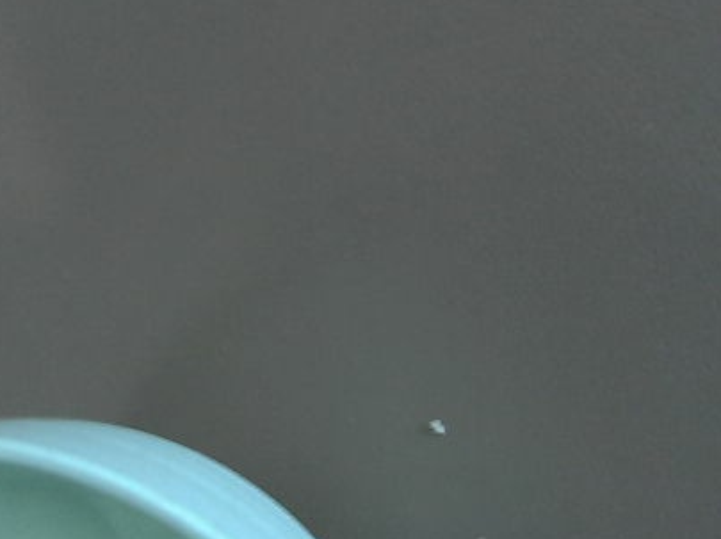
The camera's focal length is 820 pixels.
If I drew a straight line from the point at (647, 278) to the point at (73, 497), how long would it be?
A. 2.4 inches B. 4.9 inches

B

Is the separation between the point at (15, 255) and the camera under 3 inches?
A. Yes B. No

B

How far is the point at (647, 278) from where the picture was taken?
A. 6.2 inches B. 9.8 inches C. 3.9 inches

A

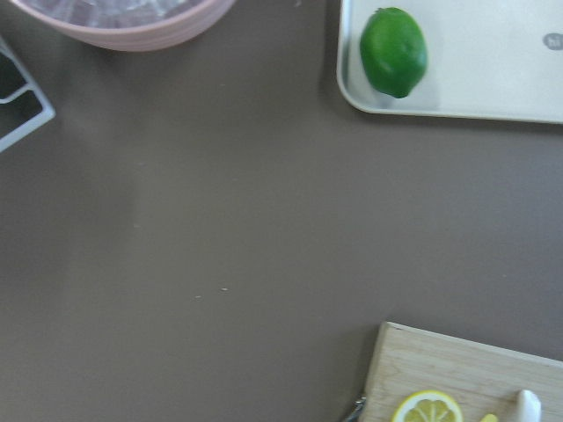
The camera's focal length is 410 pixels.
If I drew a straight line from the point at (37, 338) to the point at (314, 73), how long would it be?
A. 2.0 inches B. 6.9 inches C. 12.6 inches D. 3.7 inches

C

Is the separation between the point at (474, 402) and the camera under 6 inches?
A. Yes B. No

B

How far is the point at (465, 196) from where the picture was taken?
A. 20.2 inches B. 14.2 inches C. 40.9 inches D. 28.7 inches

B

